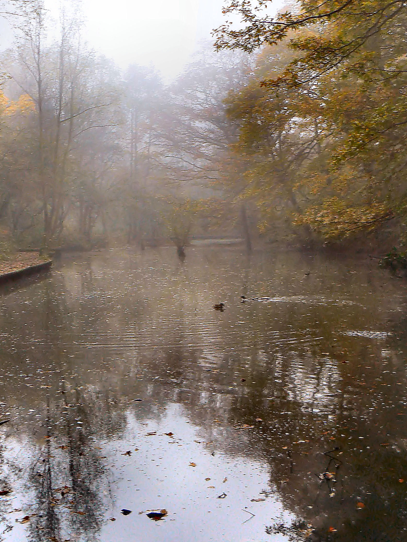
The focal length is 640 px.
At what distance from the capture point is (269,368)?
309 inches

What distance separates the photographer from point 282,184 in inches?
1010

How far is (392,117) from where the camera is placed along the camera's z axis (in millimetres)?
14363

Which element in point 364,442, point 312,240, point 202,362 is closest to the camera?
point 364,442

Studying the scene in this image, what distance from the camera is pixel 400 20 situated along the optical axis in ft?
53.8

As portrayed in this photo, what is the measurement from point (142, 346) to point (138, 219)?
36867mm

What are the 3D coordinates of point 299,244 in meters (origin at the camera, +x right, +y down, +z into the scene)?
(5.20, -1.44, 34.18)

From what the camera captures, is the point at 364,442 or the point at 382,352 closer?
the point at 364,442

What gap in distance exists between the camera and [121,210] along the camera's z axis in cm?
4783

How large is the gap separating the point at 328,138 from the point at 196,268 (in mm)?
10238

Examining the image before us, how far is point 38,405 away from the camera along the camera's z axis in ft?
20.7

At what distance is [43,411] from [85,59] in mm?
36931

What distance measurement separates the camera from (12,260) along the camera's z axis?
28331 millimetres

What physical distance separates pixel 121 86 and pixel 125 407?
1775 inches

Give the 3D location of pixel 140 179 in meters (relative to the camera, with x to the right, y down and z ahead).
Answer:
(-4.78, -6.95, 48.07)

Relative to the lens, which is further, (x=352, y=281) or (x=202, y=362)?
(x=352, y=281)

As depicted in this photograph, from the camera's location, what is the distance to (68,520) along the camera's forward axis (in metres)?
3.82

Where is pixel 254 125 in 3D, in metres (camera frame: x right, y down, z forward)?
(1.71, -4.85, 20.92)

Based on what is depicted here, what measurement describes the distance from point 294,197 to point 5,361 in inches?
899

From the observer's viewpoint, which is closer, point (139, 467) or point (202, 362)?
point (139, 467)

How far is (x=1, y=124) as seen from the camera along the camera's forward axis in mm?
31709

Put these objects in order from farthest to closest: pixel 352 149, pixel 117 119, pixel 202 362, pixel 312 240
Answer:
pixel 117 119
pixel 312 240
pixel 352 149
pixel 202 362

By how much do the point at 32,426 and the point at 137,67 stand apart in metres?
46.5
